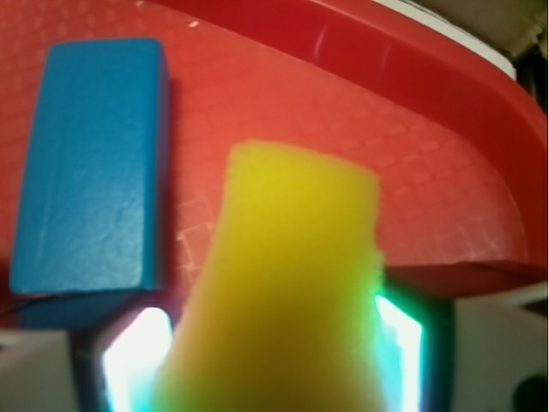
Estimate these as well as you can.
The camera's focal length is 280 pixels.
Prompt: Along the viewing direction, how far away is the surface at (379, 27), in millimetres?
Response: I'd say 75 millimetres.

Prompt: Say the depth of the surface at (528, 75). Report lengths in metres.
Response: 0.102 metres, roughly.

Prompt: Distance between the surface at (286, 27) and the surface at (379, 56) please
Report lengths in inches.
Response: Around 1.2 inches.

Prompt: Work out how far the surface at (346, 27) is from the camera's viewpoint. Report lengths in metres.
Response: Its depth is about 0.077 metres.

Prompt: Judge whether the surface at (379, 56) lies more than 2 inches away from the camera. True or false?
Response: true

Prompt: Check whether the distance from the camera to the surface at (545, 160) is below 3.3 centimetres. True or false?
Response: false

